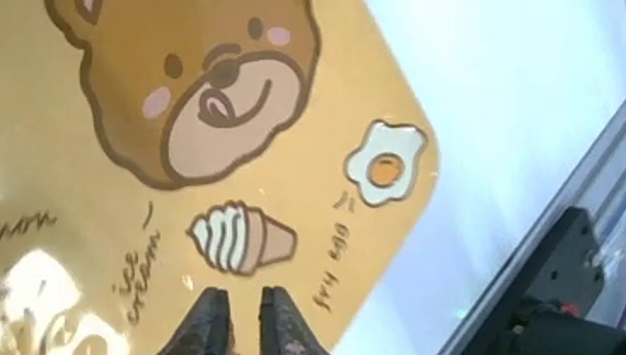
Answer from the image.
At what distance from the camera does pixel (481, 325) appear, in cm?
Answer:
41 cm
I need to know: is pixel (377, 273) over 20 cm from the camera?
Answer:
Yes
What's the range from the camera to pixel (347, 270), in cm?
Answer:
24 cm
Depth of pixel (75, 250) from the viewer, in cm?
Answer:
17 cm
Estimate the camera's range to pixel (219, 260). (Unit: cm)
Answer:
20 cm
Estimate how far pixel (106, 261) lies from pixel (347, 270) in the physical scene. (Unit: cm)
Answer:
9 cm
